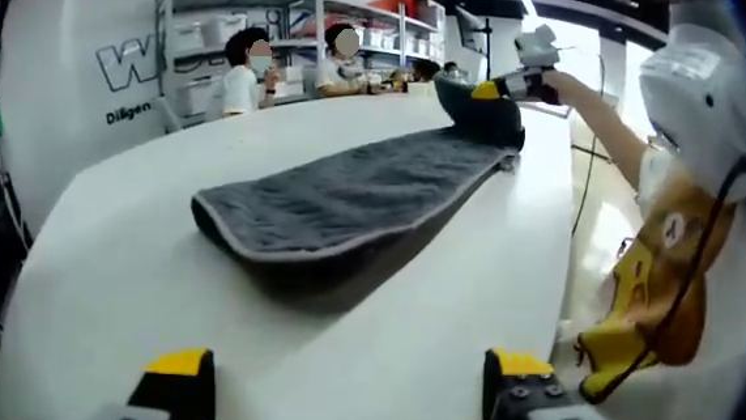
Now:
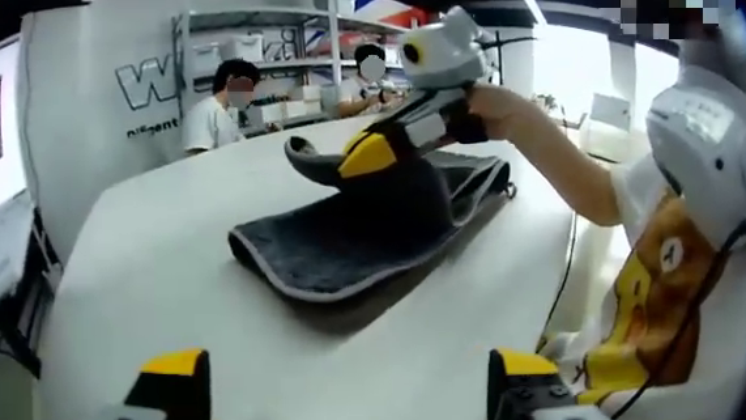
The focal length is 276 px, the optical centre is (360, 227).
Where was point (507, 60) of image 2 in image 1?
[494, 49]
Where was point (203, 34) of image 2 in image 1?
[186, 14]
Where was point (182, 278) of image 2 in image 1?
[144, 254]
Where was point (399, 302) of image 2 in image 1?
[395, 278]
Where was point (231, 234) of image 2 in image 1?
[194, 200]
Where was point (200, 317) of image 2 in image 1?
[160, 297]
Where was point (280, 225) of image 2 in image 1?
[249, 192]
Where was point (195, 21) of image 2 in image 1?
[178, 0]
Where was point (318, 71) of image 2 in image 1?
[301, 53]
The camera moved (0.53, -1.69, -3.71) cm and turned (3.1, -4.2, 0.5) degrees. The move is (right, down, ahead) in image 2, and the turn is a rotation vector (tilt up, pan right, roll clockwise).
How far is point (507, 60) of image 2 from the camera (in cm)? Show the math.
In image 1: (494, 49)
Lens distortion: too large to triangulate
Estimated depth ≈ 446.3 cm
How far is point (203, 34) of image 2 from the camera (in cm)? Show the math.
In image 1: (186, 14)
Lens distortion: too large to triangulate
Estimated depth ≈ 186.4 cm
